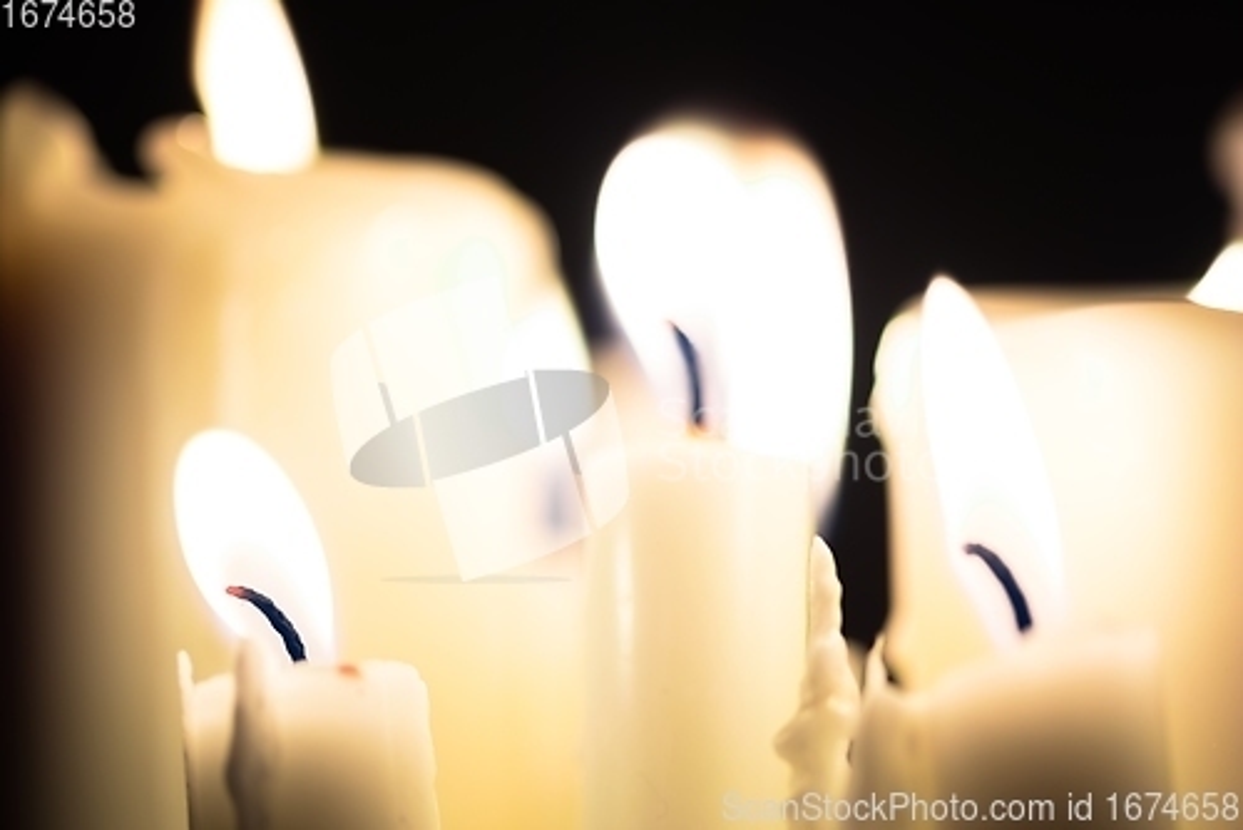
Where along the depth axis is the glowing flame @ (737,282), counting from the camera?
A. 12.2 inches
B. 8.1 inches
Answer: B
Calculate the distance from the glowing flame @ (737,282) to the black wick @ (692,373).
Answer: 0.5 inches
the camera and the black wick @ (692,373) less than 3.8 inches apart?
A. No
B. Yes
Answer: A
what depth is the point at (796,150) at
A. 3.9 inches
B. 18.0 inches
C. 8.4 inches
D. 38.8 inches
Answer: C
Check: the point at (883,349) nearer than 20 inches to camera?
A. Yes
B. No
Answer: A
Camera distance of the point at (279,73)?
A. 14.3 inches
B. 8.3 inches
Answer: B
